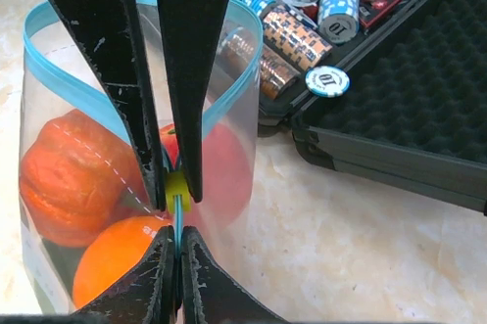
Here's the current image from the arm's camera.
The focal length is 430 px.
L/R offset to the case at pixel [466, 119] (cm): right 22.2
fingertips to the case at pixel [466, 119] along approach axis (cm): 16.8
